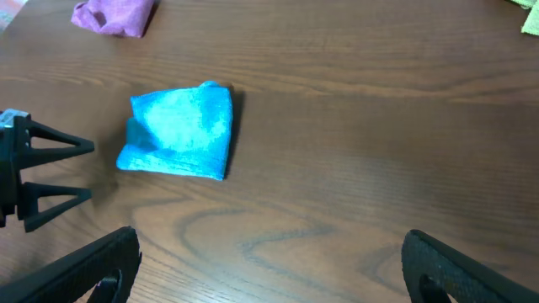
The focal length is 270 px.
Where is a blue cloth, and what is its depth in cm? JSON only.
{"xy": [178, 126], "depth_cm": 39.4}
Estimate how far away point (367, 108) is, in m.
0.358
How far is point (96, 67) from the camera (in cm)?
56.4
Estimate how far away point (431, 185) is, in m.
0.298
